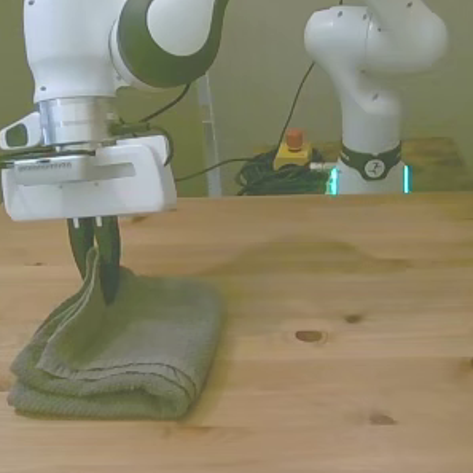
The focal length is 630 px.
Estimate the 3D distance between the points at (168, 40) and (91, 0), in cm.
12.2
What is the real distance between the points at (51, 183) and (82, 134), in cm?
7.7
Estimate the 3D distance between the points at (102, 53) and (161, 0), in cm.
10.7
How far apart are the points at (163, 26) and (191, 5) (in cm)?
3.7
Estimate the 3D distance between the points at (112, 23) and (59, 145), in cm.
14.5
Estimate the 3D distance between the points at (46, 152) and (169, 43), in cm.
19.5
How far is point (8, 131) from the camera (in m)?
0.673
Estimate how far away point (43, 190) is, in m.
0.690
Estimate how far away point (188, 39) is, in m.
0.596
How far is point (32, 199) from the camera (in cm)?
69.6
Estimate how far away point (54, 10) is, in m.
0.626
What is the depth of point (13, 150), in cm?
68.3
